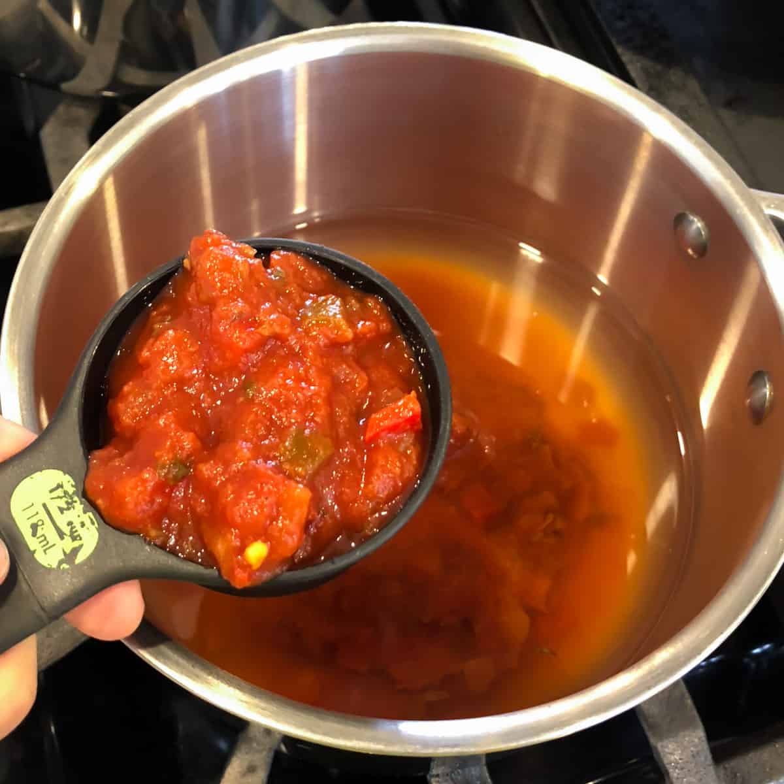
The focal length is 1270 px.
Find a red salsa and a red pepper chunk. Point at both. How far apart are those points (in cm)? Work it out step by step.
Red salsa: pixel (258, 415), depth ≈ 24.9 cm
Red pepper chunk: pixel (395, 419), depth ≈ 26.7 cm
Difference in the image plane ≈ 2.7 cm
Depth difference = 26.7 − 24.9 = 1.8 cm
Distance = √(difference in the image plane² + depth difference²) = √(2.7² + 1.8²) = 3.2 cm
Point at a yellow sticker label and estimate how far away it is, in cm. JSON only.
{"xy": [54, 519], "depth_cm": 23.8}
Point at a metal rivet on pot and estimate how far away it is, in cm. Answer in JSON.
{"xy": [759, 396], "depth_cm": 31.3}
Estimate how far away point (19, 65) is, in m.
0.34
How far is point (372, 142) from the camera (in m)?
0.36
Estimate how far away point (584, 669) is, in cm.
31.8
